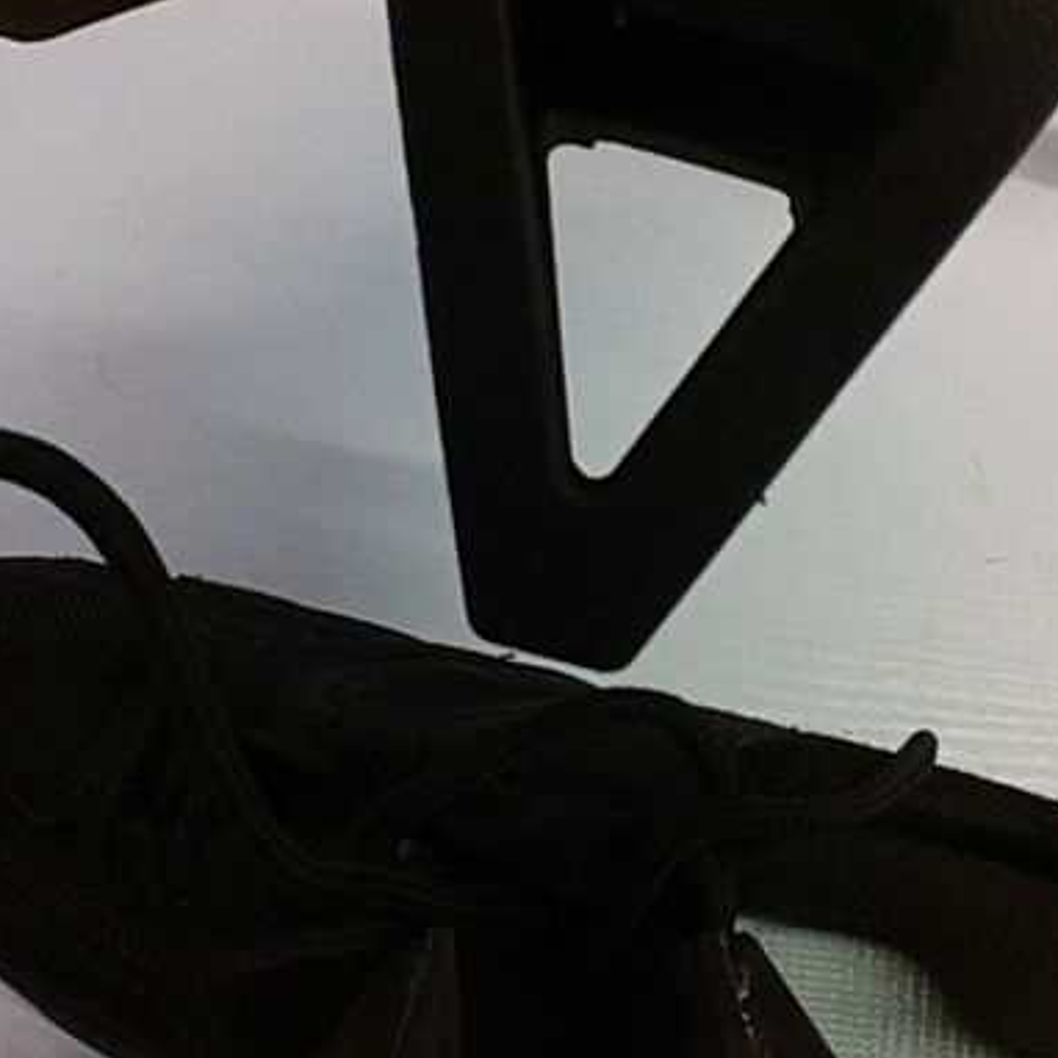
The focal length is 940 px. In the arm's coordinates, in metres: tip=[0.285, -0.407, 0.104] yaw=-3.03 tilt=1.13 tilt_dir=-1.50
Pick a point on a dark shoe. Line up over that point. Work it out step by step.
Dark shoe: pixel (200, 810)
Spot straight below the gripper: (583, 978)
Gap right in the image ≈ -0.053 m
Gap up in the image ≈ 0.022 m
Image right, in the arm's axes = (cos(yaw), sin(yaw)) = (cos(-3.03), sin(-3.03)) = (-0.994, -0.111)
Image up, in the arm's axes = (-sin(yaw), cos(yaw)) = (0.111, -0.994)
Move = gap right · image right + gap up · image up = -0.053 · (-0.994, -0.111) + 0.022 · (0.111, -0.994) = (0.055, -0.016) m
Goal = tip + move = (0.285, -0.407) + (0.055, -0.016) = (0.340, -0.423) m
Distance to move = √(0.055² + (-0.016)²) = 0.057 m
Already lined up (within 0.02 m)? 0.057 ≥ 0.02, so no
